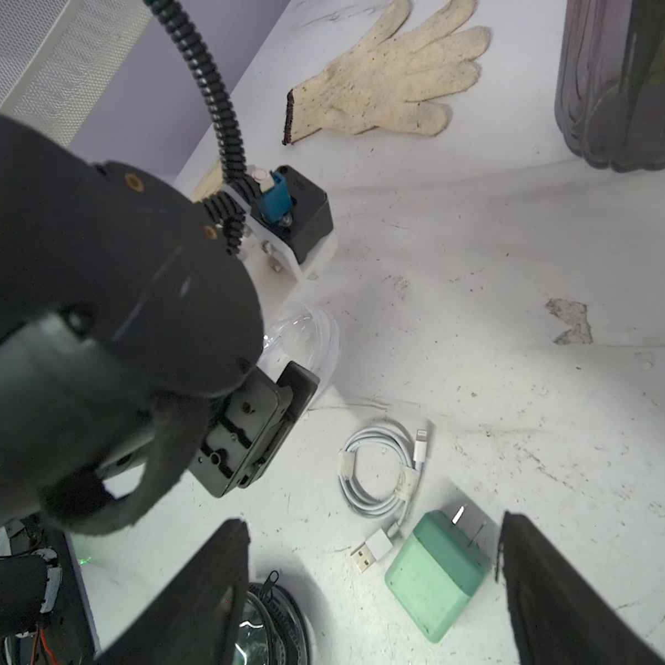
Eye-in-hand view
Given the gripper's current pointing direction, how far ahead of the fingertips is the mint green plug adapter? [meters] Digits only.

0.061

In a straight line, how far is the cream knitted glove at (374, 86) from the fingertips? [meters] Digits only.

0.391

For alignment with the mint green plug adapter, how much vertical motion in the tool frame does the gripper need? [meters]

down: 0.116

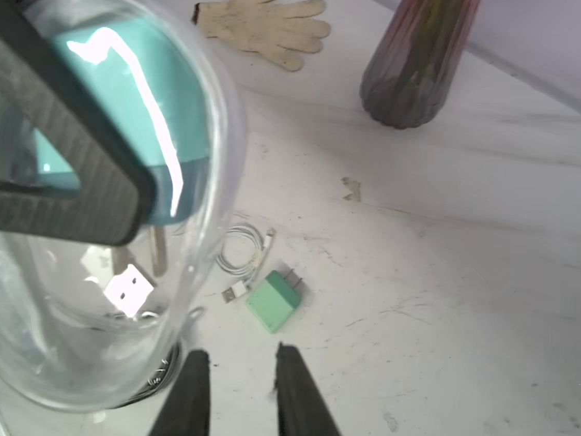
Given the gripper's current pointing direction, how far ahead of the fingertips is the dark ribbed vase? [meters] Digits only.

0.338

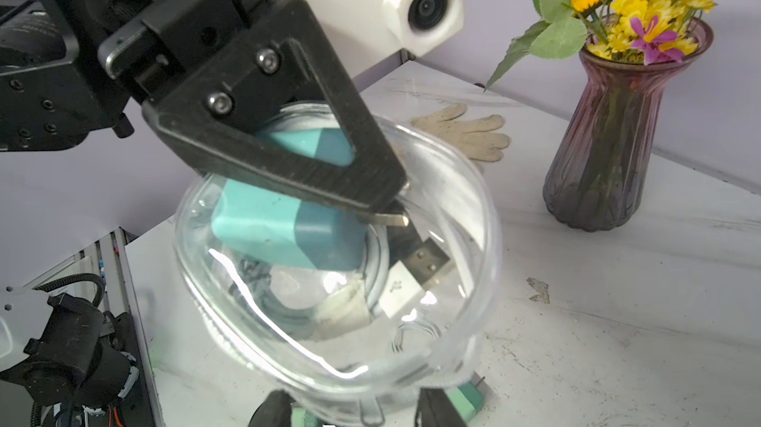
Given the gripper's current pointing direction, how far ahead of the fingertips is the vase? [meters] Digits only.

0.308

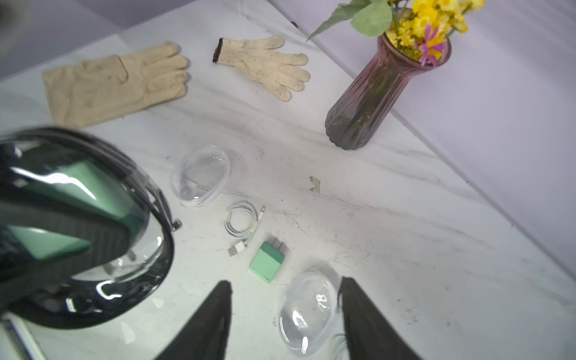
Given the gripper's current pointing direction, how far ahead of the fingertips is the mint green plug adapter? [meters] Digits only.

0.157

